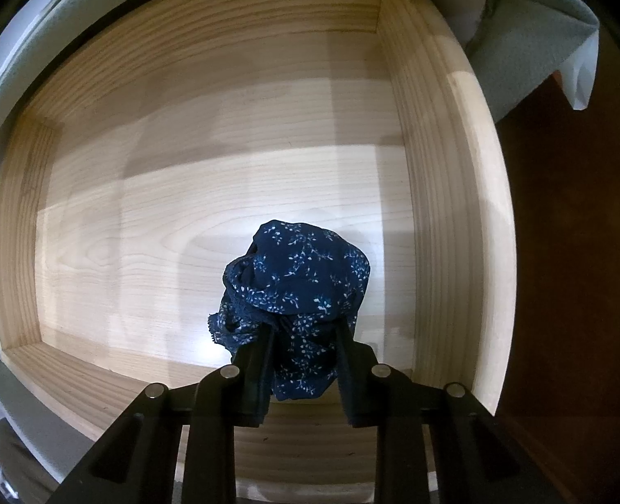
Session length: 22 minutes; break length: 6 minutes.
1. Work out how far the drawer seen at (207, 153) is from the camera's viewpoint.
About 15.1 centimeters.
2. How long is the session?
The session is 22 minutes long.
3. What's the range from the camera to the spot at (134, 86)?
About 16.0 centimeters.
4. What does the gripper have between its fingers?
It has a crumpled dark blue cloth with a small white floral pattern between its fingers.
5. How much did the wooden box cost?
I can't tell from the photo how much the wooden box cost.
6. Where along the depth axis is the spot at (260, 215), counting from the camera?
About 14.7 centimeters.
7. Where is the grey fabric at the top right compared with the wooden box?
The grey fabric is next to the wooden box, just outside its edge.
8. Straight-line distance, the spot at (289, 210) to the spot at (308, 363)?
About 8.5 centimeters.
